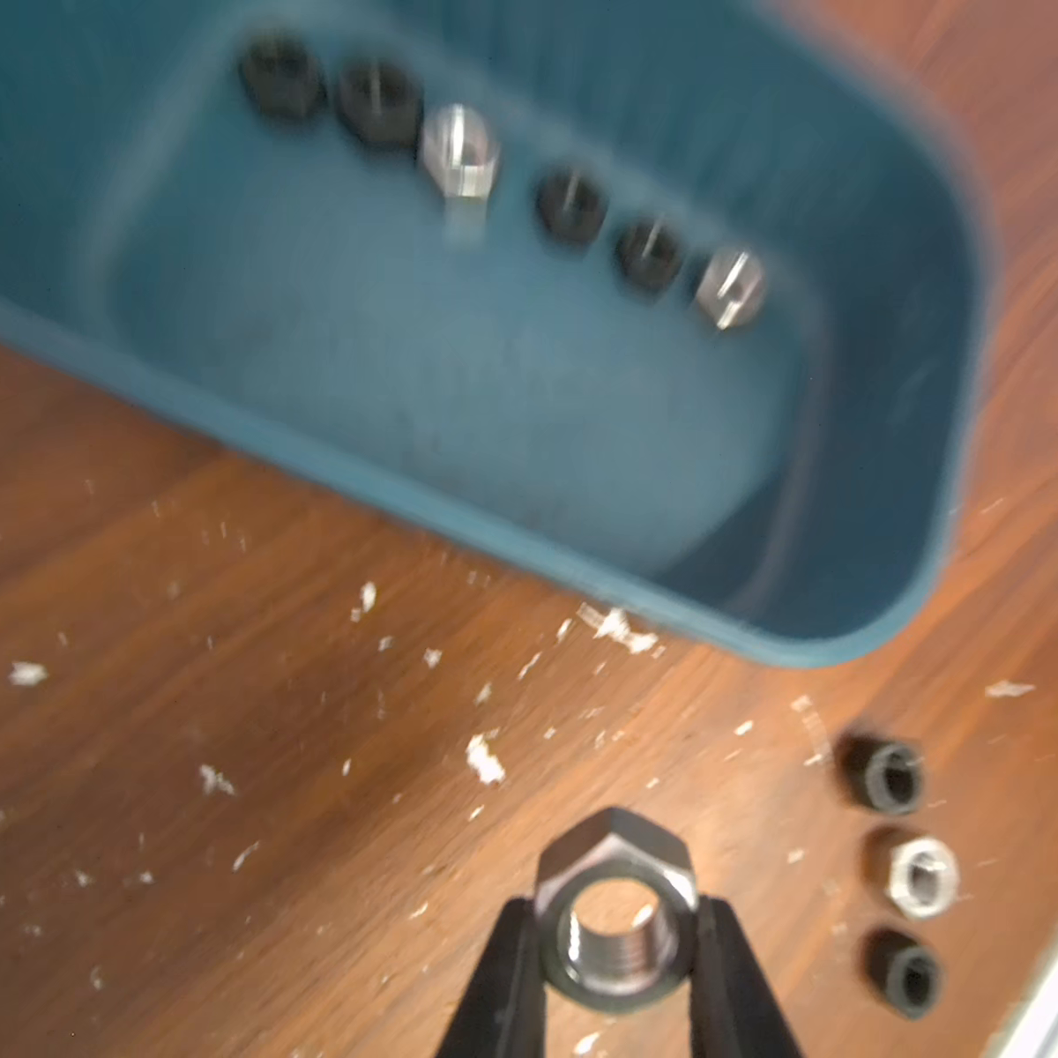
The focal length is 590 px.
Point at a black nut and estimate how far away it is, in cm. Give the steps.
Location: (378, 97)
Edges: (379, 60), (379, 151)
Apparent size = 151 − 60 = 91 px
True size ≈ 2.8 cm
Distance from the camera = focal length × true size / apparent size = 590 × 2.8 / 91 = 18.2 cm
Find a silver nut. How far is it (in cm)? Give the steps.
Location: (461, 148)
Edges: (419, 150), (499, 154)
Apparent size = √((499 − 419)² + (154 − 150)²) = 80 px
True size ≈ 2.6 cm
Distance from the camera = focal length × true size / apparent size = 590 × 2.6 / 80 = 19.2 cm
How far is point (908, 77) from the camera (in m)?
0.295
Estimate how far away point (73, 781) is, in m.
0.148
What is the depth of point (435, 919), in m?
0.168
